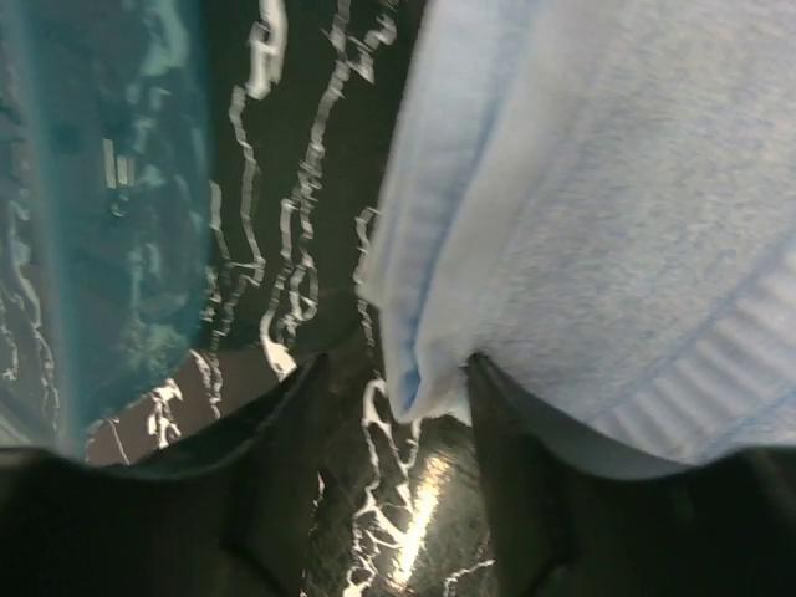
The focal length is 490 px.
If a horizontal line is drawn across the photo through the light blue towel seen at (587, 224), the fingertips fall below it.
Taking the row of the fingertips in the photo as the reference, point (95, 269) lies above it.
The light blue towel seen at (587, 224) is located 2.7 inches from the end effector's fingertips.
